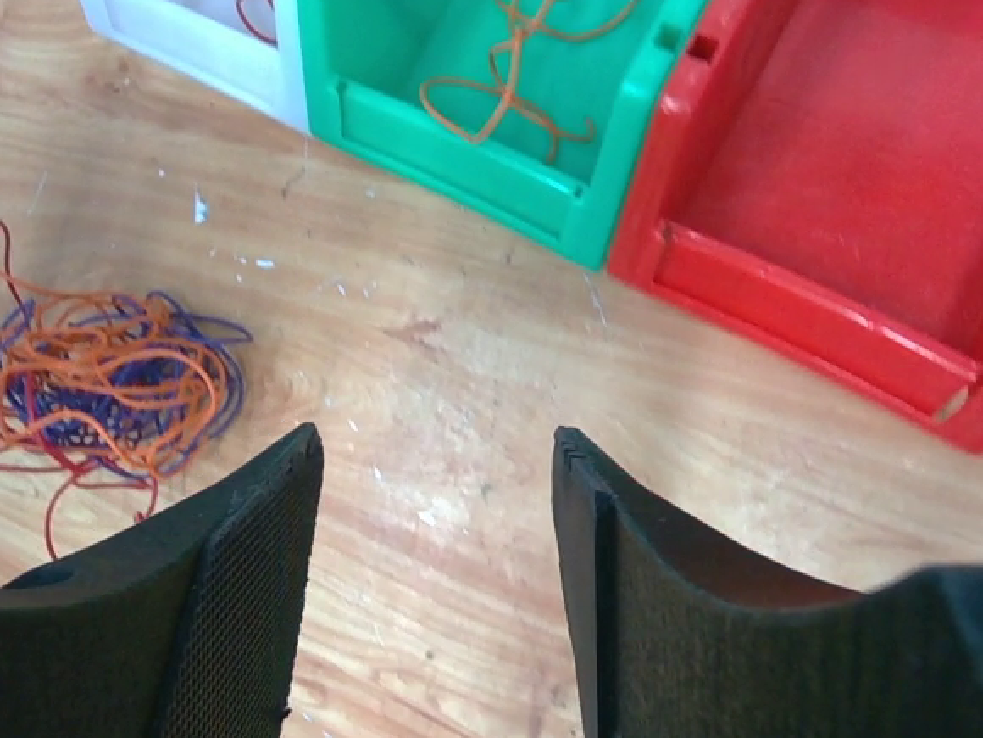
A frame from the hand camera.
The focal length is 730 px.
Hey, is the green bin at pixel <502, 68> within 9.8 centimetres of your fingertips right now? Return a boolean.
False

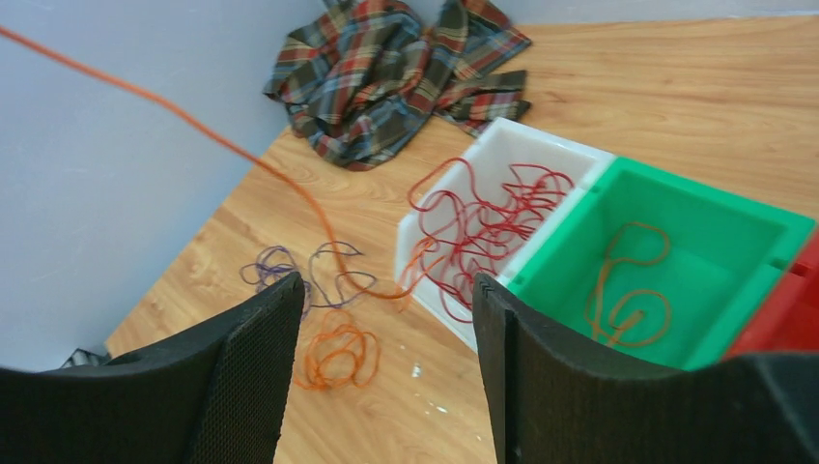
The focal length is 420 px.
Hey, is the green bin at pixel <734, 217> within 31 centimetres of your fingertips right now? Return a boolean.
True

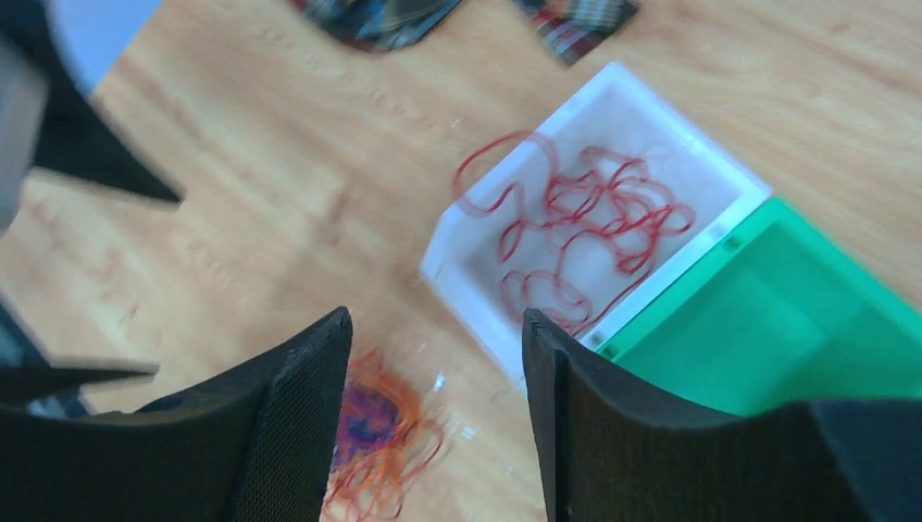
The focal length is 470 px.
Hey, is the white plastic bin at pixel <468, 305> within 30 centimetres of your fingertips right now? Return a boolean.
True

